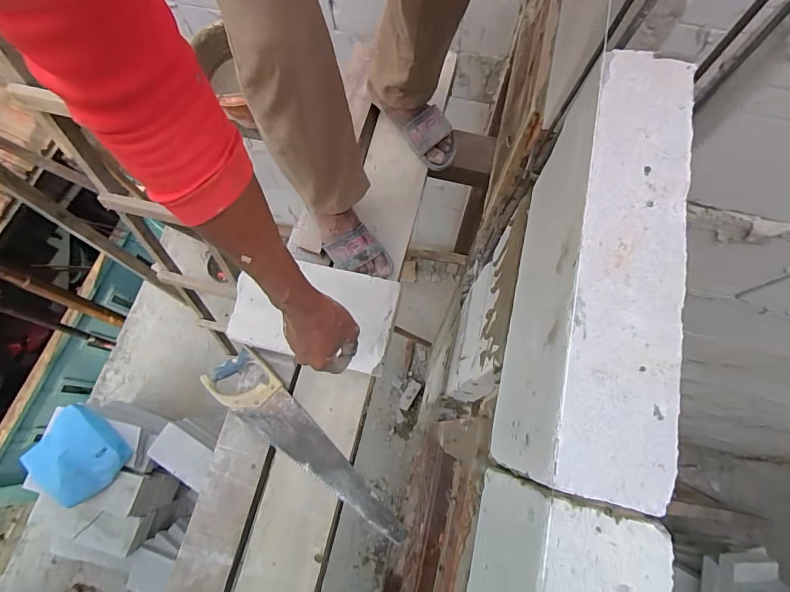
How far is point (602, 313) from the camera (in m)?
0.33
